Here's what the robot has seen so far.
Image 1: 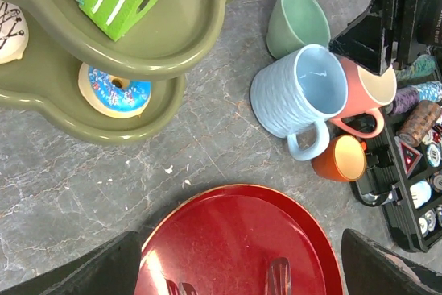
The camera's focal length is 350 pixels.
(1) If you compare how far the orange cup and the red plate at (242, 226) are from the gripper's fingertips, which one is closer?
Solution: The red plate
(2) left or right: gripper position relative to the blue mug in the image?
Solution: Left
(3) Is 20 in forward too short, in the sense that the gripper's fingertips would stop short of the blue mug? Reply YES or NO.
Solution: NO
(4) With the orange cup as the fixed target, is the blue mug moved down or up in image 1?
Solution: Down
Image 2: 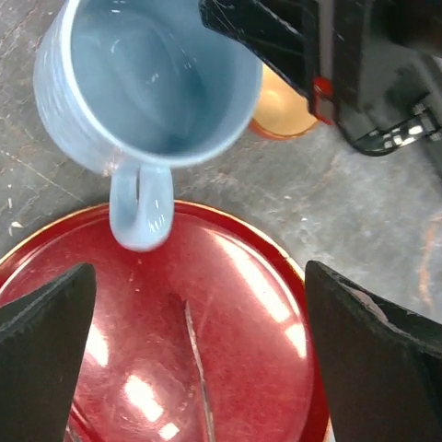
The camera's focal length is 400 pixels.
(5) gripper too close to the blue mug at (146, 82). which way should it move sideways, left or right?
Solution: Right
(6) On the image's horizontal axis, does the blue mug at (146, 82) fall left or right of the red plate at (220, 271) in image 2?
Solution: Left
